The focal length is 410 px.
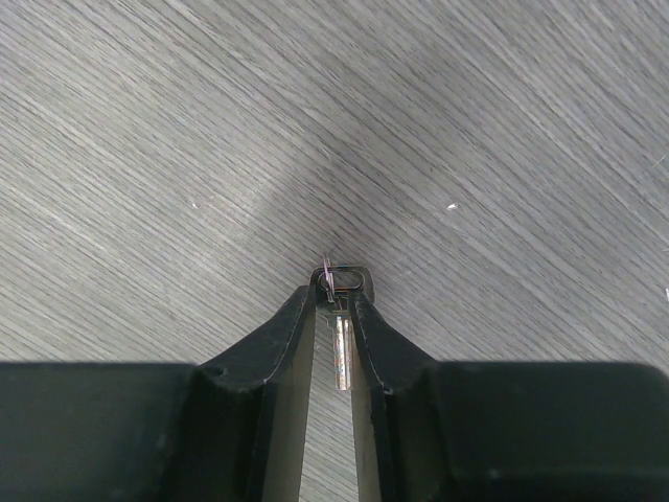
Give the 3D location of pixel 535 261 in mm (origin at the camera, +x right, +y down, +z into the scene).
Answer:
(75, 4, 153)

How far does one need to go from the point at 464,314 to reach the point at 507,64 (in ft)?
0.294

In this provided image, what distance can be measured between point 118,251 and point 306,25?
0.101m

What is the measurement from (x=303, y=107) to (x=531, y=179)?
84 mm

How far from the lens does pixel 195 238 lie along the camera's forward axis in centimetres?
14.7

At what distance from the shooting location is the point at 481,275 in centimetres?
15.3

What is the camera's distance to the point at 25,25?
12.7cm

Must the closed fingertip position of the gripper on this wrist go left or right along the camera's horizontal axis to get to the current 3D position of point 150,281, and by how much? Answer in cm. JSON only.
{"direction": "left", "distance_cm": 6.6}

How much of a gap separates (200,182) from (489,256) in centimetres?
10.8

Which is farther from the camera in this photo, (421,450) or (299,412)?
(299,412)

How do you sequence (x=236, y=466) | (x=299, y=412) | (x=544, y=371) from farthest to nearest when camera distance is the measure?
(x=299, y=412), (x=236, y=466), (x=544, y=371)

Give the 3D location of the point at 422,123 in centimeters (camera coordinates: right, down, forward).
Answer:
(2.9, -4.3, 13.9)

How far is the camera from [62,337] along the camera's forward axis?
15.5 centimetres

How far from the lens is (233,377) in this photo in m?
0.072

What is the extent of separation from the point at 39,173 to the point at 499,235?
0.536 feet

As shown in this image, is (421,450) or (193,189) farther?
(193,189)

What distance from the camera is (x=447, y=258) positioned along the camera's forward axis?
15.1cm

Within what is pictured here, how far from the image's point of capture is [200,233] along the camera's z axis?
0.146 metres

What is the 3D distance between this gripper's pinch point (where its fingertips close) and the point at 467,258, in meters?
0.054

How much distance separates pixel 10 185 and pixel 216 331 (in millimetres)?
87

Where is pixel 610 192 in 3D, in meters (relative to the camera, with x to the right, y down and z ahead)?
(0.099, -0.021, 0.147)

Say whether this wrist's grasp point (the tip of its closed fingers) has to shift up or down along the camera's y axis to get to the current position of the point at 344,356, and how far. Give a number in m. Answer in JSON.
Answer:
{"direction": "down", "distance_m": 0.023}

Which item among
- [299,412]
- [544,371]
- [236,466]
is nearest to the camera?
[544,371]

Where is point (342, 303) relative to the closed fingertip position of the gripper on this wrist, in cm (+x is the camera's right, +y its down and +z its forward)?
(0.5, 0.2, 0.3)

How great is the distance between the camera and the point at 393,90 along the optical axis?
136 mm

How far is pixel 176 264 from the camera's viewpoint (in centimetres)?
14.9

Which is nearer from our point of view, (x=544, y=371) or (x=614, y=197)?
(x=544, y=371)
